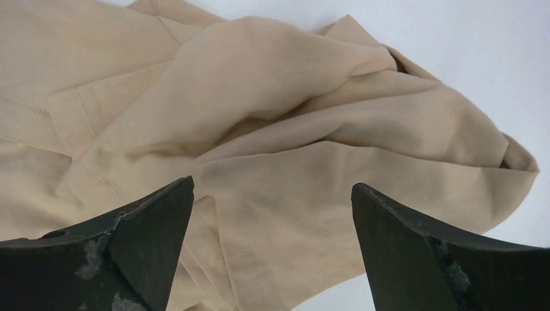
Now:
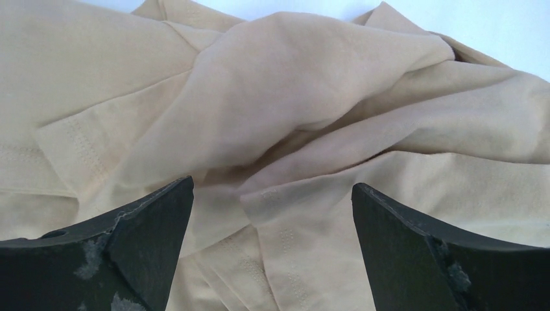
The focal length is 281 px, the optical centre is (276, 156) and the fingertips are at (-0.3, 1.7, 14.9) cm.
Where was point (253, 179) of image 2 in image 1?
[209, 153]
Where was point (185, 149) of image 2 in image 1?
[157, 125]
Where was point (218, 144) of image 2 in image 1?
[183, 123]
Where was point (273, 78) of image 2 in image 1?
[235, 72]
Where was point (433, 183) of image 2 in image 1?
[359, 171]
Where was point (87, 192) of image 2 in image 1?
[79, 151]
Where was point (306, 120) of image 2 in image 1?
[256, 109]
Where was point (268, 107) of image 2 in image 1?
[227, 96]
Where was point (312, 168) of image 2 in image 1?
[257, 148]
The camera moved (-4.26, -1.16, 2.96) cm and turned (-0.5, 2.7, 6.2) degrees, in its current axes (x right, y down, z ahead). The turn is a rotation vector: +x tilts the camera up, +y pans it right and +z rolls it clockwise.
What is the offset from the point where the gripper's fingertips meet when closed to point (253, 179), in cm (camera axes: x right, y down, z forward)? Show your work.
Same point in image 1: (209, 153)
Lens distortion: small
Corrected for the turn = (209, 153) rotated by (0.5, -2.7, -6.2) degrees = (195, 159)
Disparity in x = 195 - 253 = -58 px
Pixels from centre = 195 - 276 = -81 px
Depth = (focal length * move right - pixels from centre * move ahead) / disparity = (281 * (-4.26) - (-81) * 2.96) / (-58) = (-1197.06 - (-239.76)) / (-58) = -957.3 / (-58) = 16.5 cm
Right of the camera = (x - centre x) * depth / focal length = (253 - 276) * 16.5 / 281 = -1.4 cm
Down from the camera = (y - centre y) * depth / focal length = (179 - 156) * 16.5 / 281 = 1.4 cm
From the fingertips = (right, down, depth) - fingertips = (-1.4, 1.4, 16.5) - (-0.3, 1.7, 14.9) = (-1.1, -0.3, 1.6) cm
Would the fingertips close on that exact spot? maybe
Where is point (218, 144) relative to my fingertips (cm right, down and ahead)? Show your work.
Same point in image 1: (183, 123)
Lens distortion: small
Corrected for the turn = (183, 123) rotated by (0.5, -2.7, -6.2) degrees = (165, 131)
Disparity in x = 165 - 218 = -53 px
Pixels from centre = 165 - 276 = -111 px
Depth = (focal length * move right - pixels from centre * move ahead) / disparity = (281 * (-4.26) - (-111) * 2.96) / (-53) = (-1197.06 - (-328.56)) / (-53) = -868.5 / (-53) = 16.4 cm
Right of the camera = (x - centre x) * depth / focal length = (218 - 276) * 16.4 / 281 = -3.4 cm
Down from the camera = (y - centre y) * depth / focal length = (144 - 156) * 16.4 / 281 = -0.7 cm
From the fingertips = (right, down, depth) - fingertips = (-3.4, -0.7, 16.4) - (-0.3, 1.7, 14.9) = (-3.1, -2.4, 1.5) cm
Would the fingertips close on that exact spot? no
